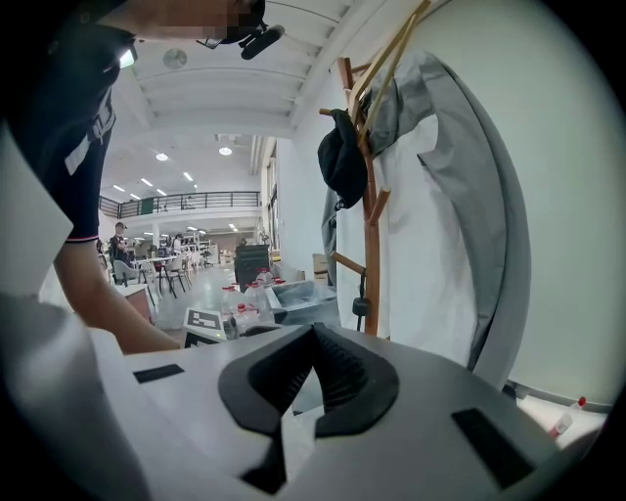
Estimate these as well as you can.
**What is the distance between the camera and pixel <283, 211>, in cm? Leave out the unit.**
274.1

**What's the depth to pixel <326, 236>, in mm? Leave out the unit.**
530

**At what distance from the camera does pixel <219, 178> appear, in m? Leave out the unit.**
4.820

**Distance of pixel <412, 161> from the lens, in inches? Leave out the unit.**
8.3

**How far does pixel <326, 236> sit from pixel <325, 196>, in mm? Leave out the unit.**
793

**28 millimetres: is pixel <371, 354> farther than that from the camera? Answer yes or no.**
Yes

